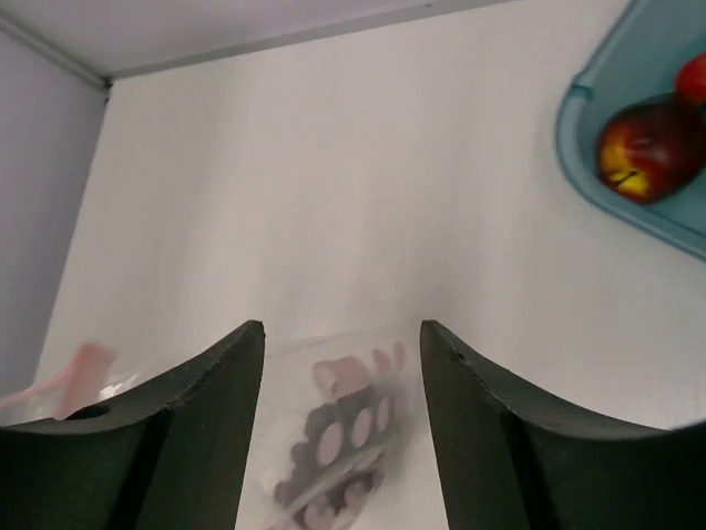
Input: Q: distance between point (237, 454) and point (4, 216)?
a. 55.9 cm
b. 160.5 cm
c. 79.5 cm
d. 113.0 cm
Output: c.
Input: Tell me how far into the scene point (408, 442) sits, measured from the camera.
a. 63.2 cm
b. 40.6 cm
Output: b.
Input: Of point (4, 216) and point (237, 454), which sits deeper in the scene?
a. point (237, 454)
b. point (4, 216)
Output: b.
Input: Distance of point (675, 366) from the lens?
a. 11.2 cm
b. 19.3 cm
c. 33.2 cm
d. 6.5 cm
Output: c.
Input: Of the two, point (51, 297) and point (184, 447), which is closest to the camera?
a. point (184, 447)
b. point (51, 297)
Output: a.
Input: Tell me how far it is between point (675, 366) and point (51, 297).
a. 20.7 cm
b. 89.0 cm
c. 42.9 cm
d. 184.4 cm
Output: b.
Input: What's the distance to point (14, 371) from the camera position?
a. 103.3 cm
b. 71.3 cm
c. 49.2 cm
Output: b.
